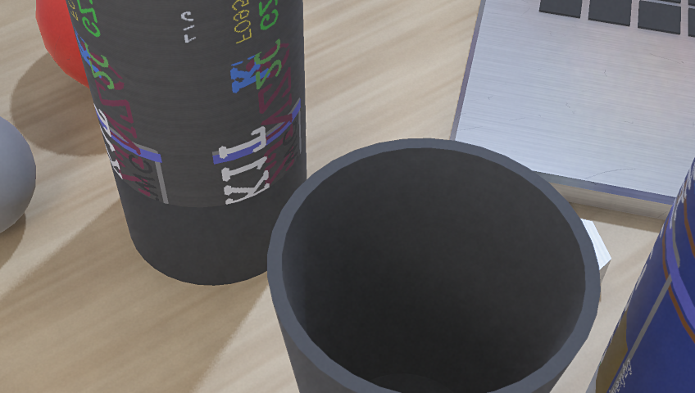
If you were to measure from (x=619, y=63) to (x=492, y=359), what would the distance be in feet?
0.494

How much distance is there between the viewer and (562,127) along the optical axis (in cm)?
32.4

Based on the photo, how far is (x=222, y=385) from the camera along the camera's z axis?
27.3 centimetres

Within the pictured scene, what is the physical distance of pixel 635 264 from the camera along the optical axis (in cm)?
30.3

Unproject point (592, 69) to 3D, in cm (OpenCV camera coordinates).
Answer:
(9.0, -4.7, 34.3)

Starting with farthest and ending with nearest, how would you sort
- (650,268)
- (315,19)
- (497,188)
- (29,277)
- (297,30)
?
(315,19)
(29,277)
(297,30)
(497,188)
(650,268)

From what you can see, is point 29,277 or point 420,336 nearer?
point 420,336

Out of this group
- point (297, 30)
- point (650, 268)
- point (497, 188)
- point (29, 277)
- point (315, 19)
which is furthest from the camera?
point (315, 19)

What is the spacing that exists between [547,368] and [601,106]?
176 mm

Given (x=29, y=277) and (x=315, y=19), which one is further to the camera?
(x=315, y=19)

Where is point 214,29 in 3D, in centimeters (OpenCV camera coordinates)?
(-3.1, -3.9, 21.5)

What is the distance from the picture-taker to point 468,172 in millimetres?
213

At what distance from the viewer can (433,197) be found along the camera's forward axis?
0.725 feet

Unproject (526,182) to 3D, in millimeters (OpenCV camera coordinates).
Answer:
(40, -3, 205)

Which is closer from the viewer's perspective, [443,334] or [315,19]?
[443,334]

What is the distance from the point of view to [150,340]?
0.924ft

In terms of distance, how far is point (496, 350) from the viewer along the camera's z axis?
0.241m

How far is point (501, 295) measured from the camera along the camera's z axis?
0.230 m

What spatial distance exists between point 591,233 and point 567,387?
0.164 feet

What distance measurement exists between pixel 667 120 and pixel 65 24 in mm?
209

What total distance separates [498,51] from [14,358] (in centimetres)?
19.9

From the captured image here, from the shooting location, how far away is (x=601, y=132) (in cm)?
32.3

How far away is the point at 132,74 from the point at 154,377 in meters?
0.096
